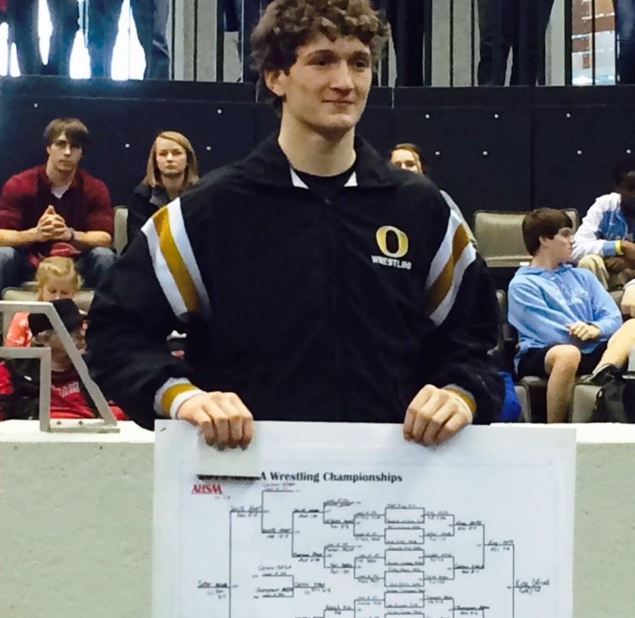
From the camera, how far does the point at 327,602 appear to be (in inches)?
84.8

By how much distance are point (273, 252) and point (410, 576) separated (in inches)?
20.7

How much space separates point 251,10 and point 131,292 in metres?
8.61

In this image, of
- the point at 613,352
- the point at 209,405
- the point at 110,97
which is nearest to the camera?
the point at 209,405

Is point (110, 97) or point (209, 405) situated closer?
point (209, 405)

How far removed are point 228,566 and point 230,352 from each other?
34 cm

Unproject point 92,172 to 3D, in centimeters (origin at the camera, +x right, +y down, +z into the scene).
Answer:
(-155, -94, 1030)

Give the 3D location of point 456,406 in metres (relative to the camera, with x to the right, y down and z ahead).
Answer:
(0.20, 0.14, 2.13)

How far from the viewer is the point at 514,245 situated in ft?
30.8

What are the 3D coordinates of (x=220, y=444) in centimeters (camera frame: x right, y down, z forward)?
(-14, 19, 209)

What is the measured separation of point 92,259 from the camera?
26.7 feet

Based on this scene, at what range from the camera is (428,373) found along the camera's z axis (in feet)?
7.82

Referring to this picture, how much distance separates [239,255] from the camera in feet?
7.44

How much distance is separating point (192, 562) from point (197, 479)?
12 centimetres

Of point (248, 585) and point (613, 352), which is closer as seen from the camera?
point (248, 585)

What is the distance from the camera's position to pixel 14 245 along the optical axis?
8.30 metres

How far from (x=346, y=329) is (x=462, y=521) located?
34 cm

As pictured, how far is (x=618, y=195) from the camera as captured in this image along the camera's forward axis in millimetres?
9093

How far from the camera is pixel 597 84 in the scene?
10.7 metres

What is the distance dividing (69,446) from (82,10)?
783cm

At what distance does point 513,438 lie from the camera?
2.18 meters

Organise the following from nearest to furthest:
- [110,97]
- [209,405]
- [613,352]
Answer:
[209,405], [613,352], [110,97]
